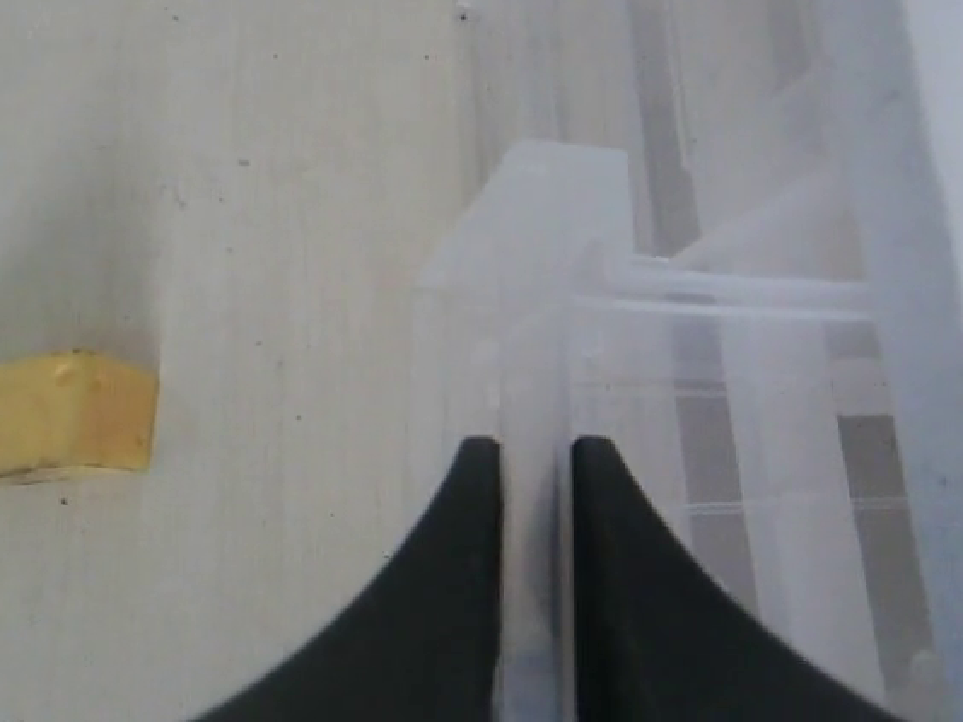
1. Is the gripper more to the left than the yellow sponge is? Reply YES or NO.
NO.
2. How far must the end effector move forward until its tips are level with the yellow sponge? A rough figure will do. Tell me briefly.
12 centimeters along the approach axis.
